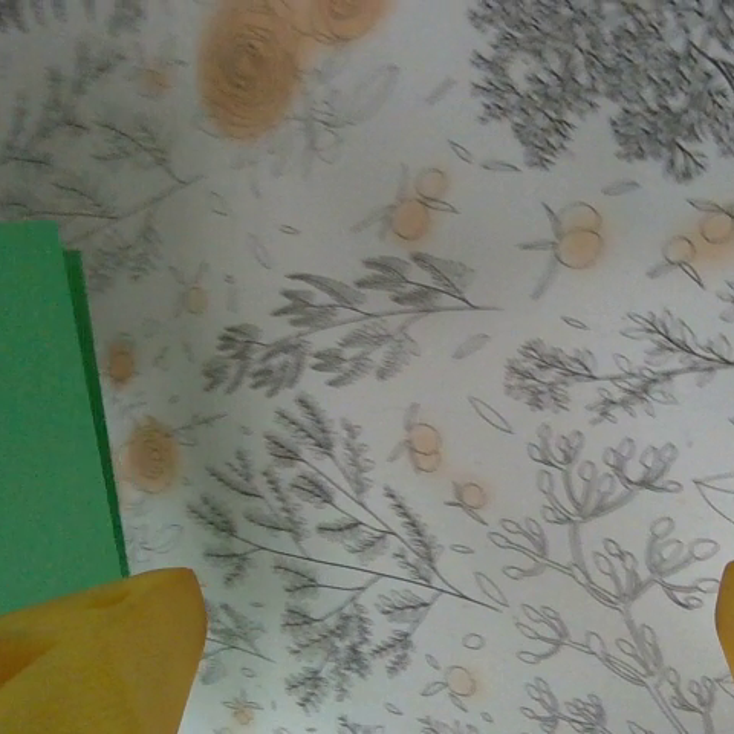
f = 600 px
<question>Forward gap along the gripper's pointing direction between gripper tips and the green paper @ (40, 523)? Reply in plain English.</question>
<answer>The gripper's remaining advance to be level with the green paper @ (40, 523) is 3.7 cm.</answer>
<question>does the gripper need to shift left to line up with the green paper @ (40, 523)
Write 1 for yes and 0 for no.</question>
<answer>1</answer>
